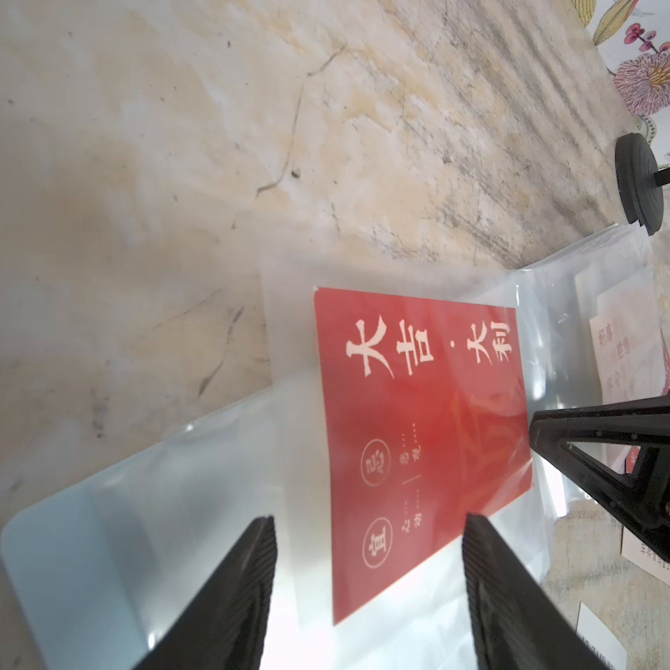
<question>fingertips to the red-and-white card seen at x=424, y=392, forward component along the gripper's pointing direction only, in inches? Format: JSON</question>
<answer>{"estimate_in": 2.7}</answer>
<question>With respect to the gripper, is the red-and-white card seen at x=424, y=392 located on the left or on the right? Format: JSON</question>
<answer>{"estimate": "right"}</answer>
